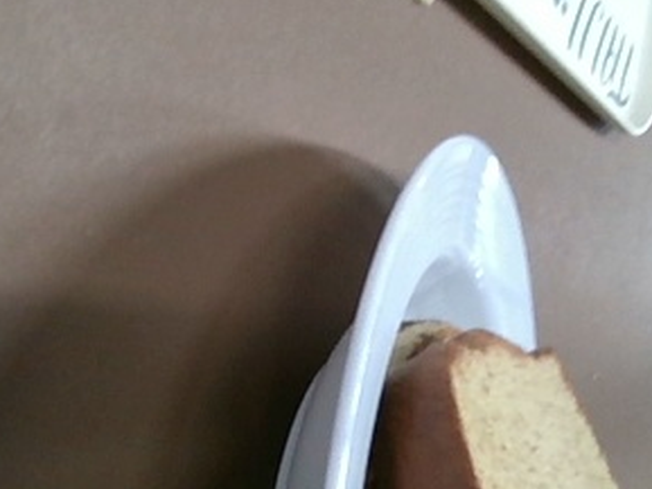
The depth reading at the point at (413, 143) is 0.277 m.
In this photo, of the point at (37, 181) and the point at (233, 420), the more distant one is the point at (233, 420).
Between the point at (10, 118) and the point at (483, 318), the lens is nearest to the point at (10, 118).
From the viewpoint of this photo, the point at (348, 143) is 0.249 m away.
